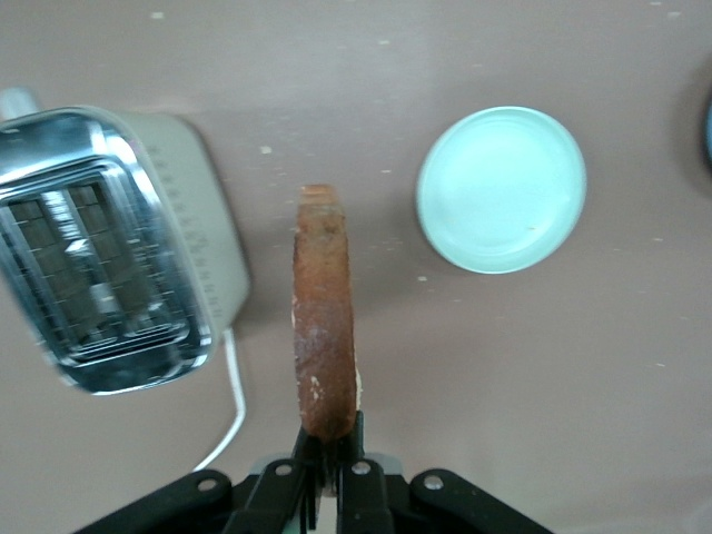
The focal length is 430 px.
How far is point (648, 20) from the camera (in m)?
0.48
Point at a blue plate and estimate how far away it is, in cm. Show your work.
Pixel: (501, 194)
Endpoints: (417, 190), (584, 190)
Apparent size = 584 - 417 = 167 px
True size ~ 20.3 cm
Depth = focal length * true size / apparent size = 430 * 20.3 / 167 = 52.3 cm
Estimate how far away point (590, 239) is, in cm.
55.8
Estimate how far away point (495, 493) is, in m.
0.68
